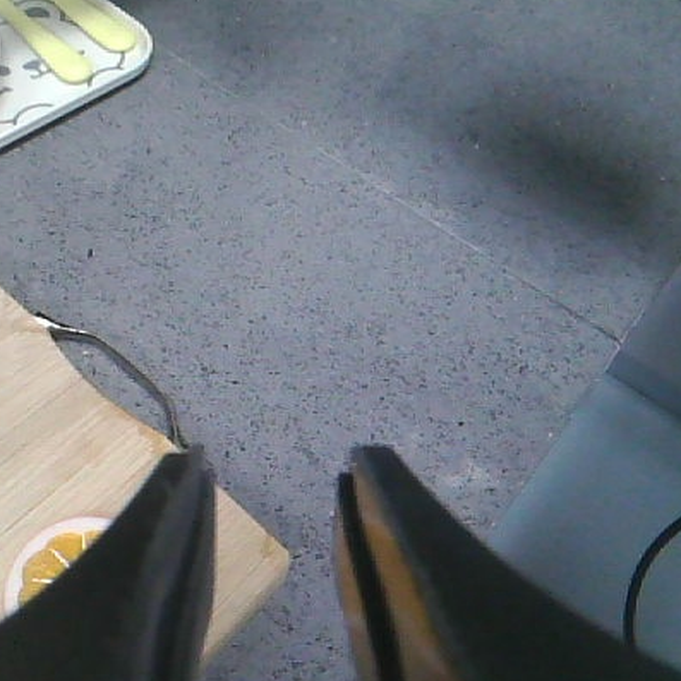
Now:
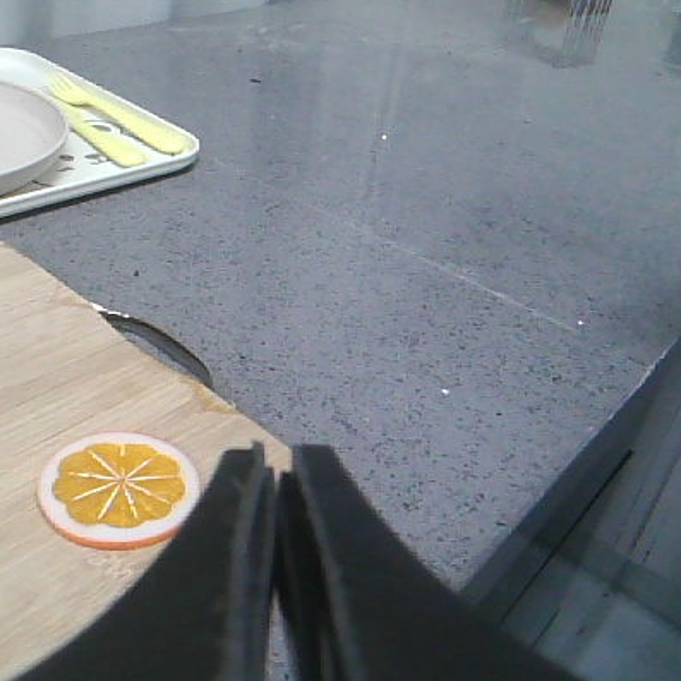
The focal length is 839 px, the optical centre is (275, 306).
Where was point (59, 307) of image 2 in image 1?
[8, 336]
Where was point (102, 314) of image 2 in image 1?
[53, 336]
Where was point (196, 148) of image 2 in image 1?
[148, 46]
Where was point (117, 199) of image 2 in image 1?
[64, 134]
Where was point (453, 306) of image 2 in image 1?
[426, 270]
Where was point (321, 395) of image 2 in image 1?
[284, 414]
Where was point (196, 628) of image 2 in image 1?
on the gripper
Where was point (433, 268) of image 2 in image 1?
[407, 214]
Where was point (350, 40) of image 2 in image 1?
out of view
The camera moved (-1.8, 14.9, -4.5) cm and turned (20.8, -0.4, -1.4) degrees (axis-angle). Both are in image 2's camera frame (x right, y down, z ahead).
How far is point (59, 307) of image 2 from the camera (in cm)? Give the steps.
Same point in image 1: (8, 336)
Lens distortion: small
Without the rotation = (8, 336) rotated by (-20.8, 0.4, 1.4) degrees = (-12, 652)
Parallax in y = 652 - 307 = 345 px
Pixels from centre = 652 - 306 = 346 px
Depth = (focal length · move down - pixels from centre · move ahead) / parallax = (839 · 14.9 - 346 · (-4.5)) / 345 = (12501.1 - (-1557)) / 345 = 14058.1 / 345 = 40.7 cm
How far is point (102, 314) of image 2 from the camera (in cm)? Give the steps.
Same point in image 1: (53, 336)
Lens distortion: small
Without the rotation = (53, 336) rotated by (-20.8, 0.4, 1.4) degrees = (36, 653)
Parallax in y = 653 - 314 = 339 px
Pixels from centre = 653 - 306 = 347 px
Depth = (focal length · move down - pixels from centre · move ahead) / parallax = (839 · 14.9 - 347 · (-4.5)) / 339 = (12501.1 - (-1561.5)) / 339 = 14062.6 / 339 = 41.5 cm
